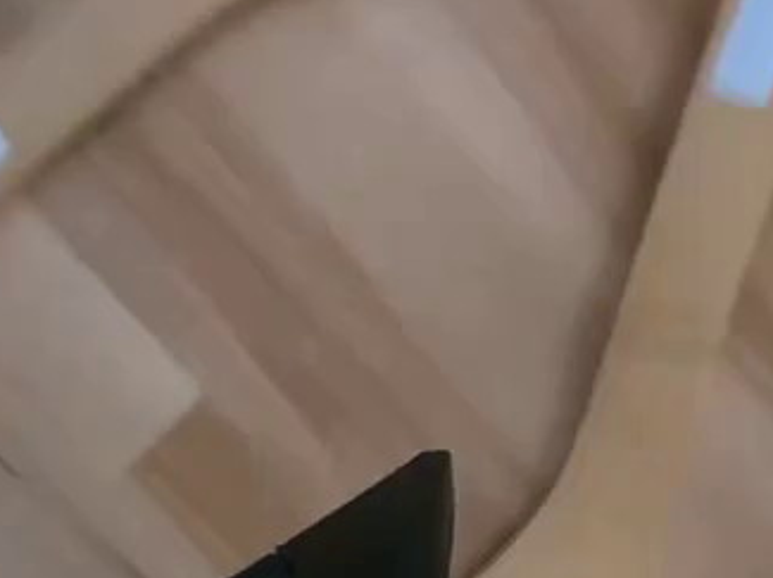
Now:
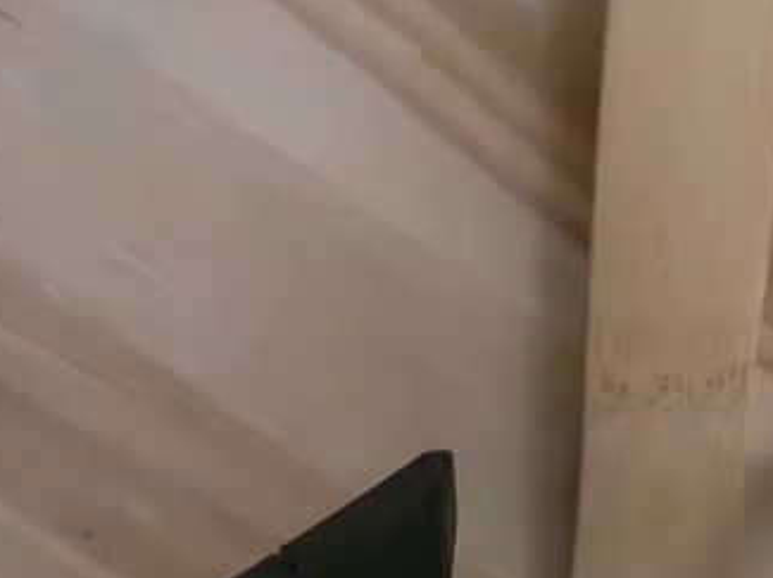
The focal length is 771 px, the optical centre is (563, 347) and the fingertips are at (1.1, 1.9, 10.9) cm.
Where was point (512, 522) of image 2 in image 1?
[537, 409]
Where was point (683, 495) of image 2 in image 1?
[660, 425]
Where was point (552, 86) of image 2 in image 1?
[637, 150]
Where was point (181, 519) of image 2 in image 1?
[330, 364]
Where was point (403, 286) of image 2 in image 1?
[512, 247]
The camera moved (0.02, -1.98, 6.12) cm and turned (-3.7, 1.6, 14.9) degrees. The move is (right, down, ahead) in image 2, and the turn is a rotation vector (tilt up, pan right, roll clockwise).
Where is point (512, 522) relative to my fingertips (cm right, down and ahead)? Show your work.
Match in image 1: (537, 409)
Lens distortion: small
With the camera's turn undone = (537, 409) rotated by (3.7, -1.6, -14.9) degrees = (526, 367)
Shift in y = 367 − 522 = -155 px
Pixels from centre = 367 − 347 = 20 px
Depth = (focal length × move down − pixels from centre × move ahead) / shift = (771 × (-1.98) − 20 × 6.12) / (-155) = (-1526.58 − 122.4) / (-155) = -1648.98 / (-155) = 10.6 cm
Right of the camera = (x − centre x) × depth / focal length = (512 − 563) × 10.6 / 771 = -0.7 cm
Down from the camera = (y − centre y) × depth / focal length = (522 − 347) × 10.6 / 771 = 2.4 cm
Offset = (right, down, depth) − fingertips = (-0.7, 2.4, 10.6) − (1.1, 1.9, 10.9) = (-1.8, 0.5, -0.3) cm
Between the fingers? yes
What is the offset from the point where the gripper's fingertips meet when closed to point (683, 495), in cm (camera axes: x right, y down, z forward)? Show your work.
Match in image 1: (660, 425)
Lens distortion: small
With the camera's turn undone = (660, 425) rotated by (3.7, -1.6, -14.9) degrees = (648, 351)
Shift in y = 351 − 495 = -144 px
Pixels from centre = 351 − 347 = 4 px
Depth = (focal length × move down − pixels from centre × move ahead) / shift = (771 × (-1.98) − 4 × 6.12) / (-144) = (-1526.58 − 24.48) / (-144) = -1551.06 / (-144) = 10.8 cm
Right of the camera = (x − centre x) × depth / focal length = (683 − 563) × 10.8 / 771 = 1.7 cm
Down from the camera = (y − centre y) × depth / focal length = (495 − 347) × 10.8 / 771 = 2.1 cm
Offset = (right, down, depth) − fingertips = (1.7, 2.1, 10.8) − (1.1, 1.9, 10.9) = (0.6, 0.2, -0.1) cm
Between the fingers? yes
